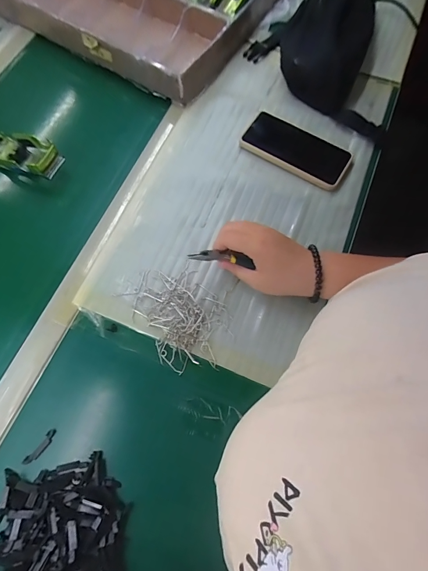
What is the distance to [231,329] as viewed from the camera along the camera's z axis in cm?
42.7

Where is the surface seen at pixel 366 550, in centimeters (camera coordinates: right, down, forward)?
(7.8, 13.5, 17.2)

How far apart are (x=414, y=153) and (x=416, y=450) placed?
1.263 m

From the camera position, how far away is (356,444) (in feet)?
0.691

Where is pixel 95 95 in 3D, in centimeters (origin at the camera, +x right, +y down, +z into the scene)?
(-19.4, -31.1, 55.4)

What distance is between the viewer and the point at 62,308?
0.441 meters

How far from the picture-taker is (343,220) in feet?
1.595

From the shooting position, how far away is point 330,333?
308 millimetres

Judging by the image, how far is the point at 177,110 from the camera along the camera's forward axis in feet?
1.812

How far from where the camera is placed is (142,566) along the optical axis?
0.339m

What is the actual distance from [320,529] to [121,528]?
0.826ft

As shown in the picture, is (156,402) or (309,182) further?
(309,182)

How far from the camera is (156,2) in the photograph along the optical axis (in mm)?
599

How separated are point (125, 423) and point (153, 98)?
505 millimetres

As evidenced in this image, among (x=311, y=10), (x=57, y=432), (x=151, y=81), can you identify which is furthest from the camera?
(x=311, y=10)

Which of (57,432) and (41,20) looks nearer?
(57,432)

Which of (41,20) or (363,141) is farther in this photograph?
(41,20)

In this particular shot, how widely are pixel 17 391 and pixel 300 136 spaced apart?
52.8 centimetres

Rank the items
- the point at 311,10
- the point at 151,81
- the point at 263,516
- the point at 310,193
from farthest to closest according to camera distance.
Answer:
the point at 311,10 > the point at 151,81 > the point at 310,193 > the point at 263,516

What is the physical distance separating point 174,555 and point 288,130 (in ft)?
1.883

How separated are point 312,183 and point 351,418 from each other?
0.376m

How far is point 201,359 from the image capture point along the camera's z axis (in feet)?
1.357

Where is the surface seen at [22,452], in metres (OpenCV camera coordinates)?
(-0.214, 0.187, 0.378)
